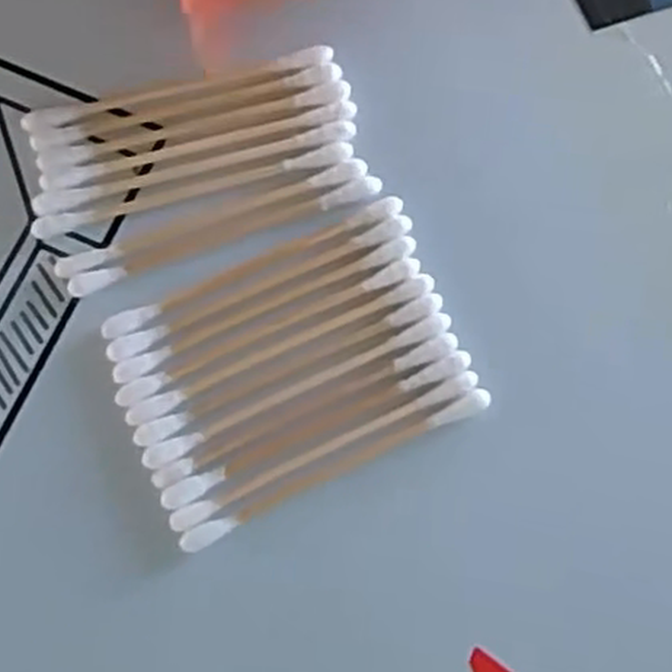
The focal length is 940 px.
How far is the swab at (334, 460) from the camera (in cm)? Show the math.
Opposite edges: (175, 536), (477, 387)
True span ≈ 7.0 cm
Span in the image = √((477 - 175)² + (536 - 387)²) = 337 px
Depth = focal length × true span / span in the image = 940 × 7.0 / 337 = 19.5 cm
